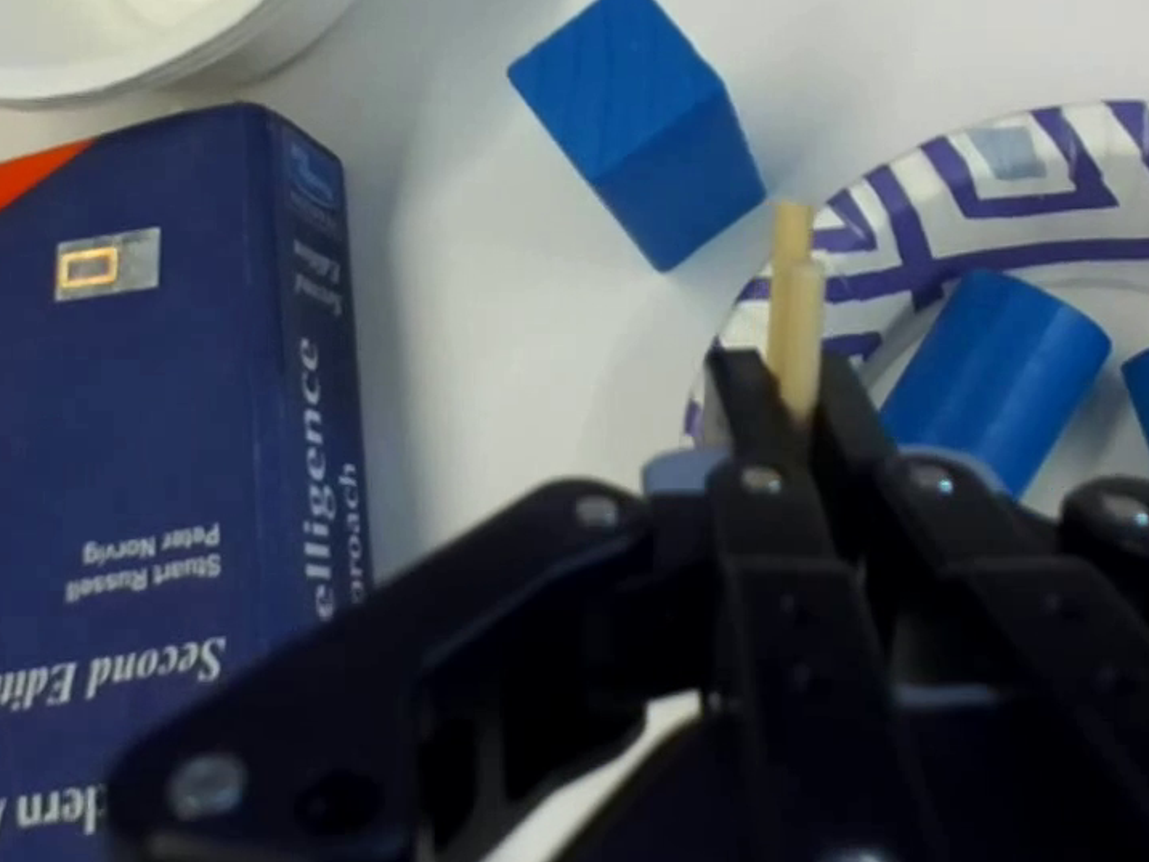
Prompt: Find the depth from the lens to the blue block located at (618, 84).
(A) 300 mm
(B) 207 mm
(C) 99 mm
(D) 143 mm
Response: B

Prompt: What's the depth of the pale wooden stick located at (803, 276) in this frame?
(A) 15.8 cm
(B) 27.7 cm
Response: A

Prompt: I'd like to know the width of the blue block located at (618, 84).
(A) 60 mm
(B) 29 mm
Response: B

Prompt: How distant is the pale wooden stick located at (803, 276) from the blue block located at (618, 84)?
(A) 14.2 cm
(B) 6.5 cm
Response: B

